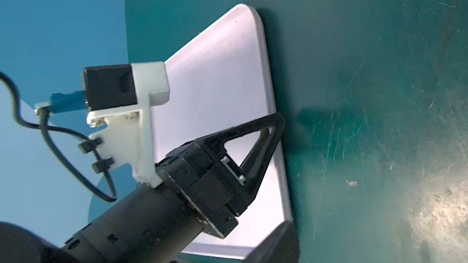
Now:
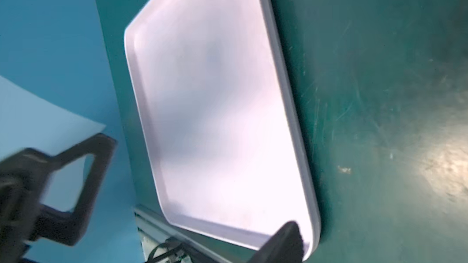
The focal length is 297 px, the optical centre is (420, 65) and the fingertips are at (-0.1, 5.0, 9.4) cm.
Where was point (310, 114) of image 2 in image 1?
[323, 137]
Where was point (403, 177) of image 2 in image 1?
[400, 184]
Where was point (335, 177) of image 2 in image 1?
[343, 190]
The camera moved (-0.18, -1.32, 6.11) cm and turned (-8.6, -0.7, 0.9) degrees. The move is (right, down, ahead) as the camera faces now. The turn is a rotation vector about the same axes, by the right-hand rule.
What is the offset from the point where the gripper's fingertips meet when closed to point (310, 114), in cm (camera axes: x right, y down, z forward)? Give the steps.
Match in image 1: (323, 137)
Lens distortion: small, but non-square pixels can throw off triangulation
Depth ≈ 23.3 cm
Right of the camera ≈ -8.6 cm
Down from the camera ≈ 3.6 cm
From the fingertips = (right, down, depth) - fingertips = (-8.6, 3.6, 23.3) - (-0.1, 5.0, 9.4) = (-8.5, -1.4, 13.9) cm
Is that point where the fingertips would close? no
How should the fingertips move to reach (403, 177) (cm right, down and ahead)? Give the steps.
Match in image 1: (400, 184)
Lens distortion: small
Corrected for the turn = (400, 184) rotated by (8.6, 0.7, -0.9) degrees = (406, 135)
Shift in y = 135 - 177 = -42 px
Pixels from centre = 135 - 65 = 70 px
Depth = (focal length * move down - pixels from centre * move ahead) / shift = (297 * (-1.32) - 70 * 6.11) / (-42) = (-392.04 - 427.7) / (-42) = -819.74 / (-42) = 19.5 cm
Right of the camera ≈ -1.1 cm
Down from the camera ≈ 6.8 cm
From the fingertips = (right, down, depth) - fingertips = (-1.1, 6.8, 19.5) - (-0.1, 5.0, 9.4) = (-1.0, 1.8, 10.1) cm
Is that point where the fingertips would close? no
